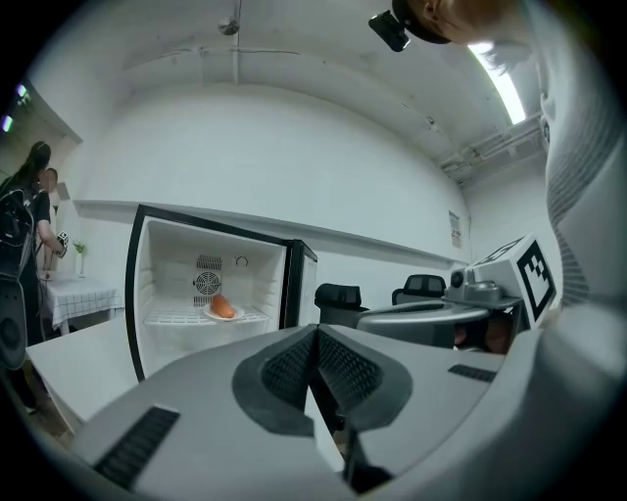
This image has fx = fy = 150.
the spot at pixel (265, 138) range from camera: 101.9cm.
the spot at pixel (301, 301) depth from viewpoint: 45.4cm.
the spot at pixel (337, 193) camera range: 116.8cm.
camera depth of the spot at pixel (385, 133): 150.8cm.
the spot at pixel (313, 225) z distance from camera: 107.8cm.
